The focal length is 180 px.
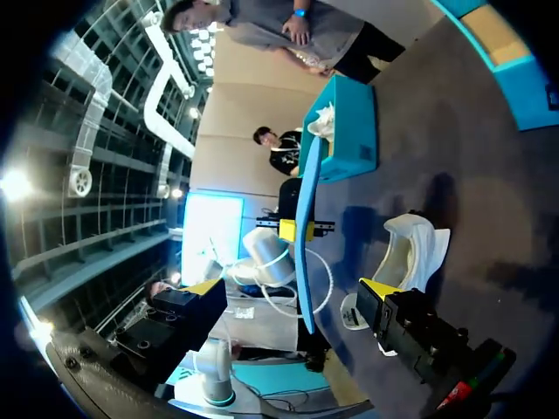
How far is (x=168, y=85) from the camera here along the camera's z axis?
3.331 meters

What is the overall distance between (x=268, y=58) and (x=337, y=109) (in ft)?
6.279

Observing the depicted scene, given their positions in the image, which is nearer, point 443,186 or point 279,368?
point 443,186

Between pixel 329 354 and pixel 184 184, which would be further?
pixel 184 184

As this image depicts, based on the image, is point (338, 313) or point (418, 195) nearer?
point (418, 195)

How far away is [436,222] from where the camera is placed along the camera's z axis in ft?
0.875

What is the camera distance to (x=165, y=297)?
0.218ft

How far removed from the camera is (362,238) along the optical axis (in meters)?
0.519

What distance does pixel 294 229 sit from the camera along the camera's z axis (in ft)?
0.728

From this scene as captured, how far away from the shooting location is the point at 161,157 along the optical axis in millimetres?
4070

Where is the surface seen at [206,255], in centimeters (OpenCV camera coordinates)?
(-90.7, 43.3, 178.0)

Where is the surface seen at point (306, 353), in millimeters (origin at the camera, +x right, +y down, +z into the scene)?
(209, 2023, 2128)

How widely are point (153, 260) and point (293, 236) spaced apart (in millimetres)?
6403

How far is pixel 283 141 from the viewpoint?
1.782 metres

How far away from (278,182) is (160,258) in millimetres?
5439

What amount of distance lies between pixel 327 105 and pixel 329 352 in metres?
2.610

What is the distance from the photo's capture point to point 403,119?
351 mm
